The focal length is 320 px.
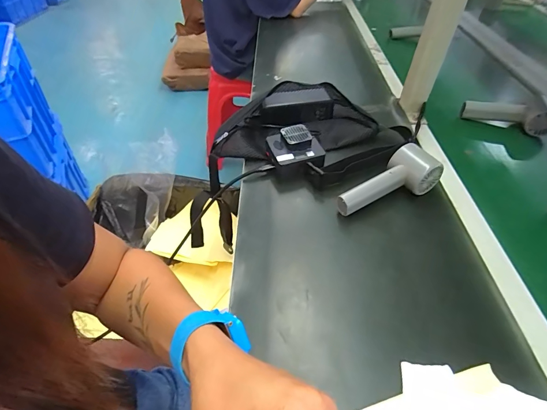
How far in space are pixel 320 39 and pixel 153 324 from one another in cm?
90.9

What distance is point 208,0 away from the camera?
3.851 ft

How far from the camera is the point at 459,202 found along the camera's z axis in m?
0.45

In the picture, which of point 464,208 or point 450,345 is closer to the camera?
point 450,345

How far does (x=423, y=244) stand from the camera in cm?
40.2

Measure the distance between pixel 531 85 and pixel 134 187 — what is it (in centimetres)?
100.9

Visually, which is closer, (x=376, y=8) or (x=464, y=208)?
(x=464, y=208)

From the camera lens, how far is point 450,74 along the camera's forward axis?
900 mm

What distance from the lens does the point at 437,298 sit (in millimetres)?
356

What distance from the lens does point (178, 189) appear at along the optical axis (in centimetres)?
86.5

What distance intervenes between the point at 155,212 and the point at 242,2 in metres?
0.77

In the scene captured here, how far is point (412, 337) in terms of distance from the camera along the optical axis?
328mm

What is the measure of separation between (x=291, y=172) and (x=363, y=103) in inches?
11.39

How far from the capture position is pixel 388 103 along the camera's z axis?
64.6cm

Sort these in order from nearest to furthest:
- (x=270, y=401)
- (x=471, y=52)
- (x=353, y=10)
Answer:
(x=270, y=401) < (x=471, y=52) < (x=353, y=10)

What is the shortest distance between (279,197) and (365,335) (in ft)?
0.75

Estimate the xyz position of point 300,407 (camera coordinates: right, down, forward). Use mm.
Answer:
(13, 96, 153)

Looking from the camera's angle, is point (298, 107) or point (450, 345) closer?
point (450, 345)

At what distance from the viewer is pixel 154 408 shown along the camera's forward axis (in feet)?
1.23

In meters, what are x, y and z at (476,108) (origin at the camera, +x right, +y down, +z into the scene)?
(0.386, -0.184, 0.607)

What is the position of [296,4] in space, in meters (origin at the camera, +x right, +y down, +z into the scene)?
(0.074, -0.642, 1.036)

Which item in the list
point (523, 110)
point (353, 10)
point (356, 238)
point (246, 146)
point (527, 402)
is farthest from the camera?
point (353, 10)

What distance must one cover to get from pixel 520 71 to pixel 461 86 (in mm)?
130
